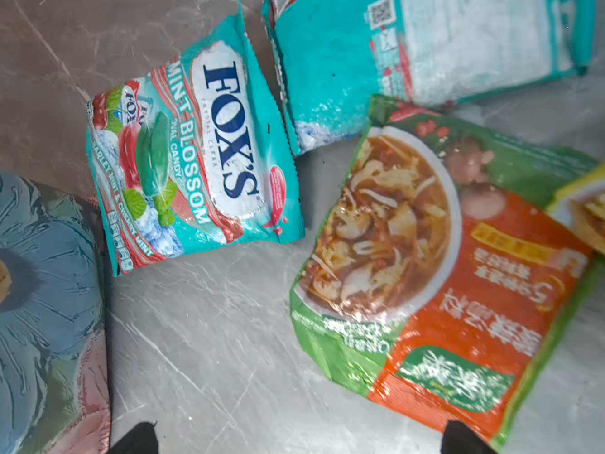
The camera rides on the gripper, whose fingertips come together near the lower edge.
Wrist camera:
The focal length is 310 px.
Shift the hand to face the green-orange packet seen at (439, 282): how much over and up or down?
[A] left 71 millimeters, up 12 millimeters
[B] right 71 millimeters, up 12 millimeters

[B] right 71 millimeters, up 12 millimeters

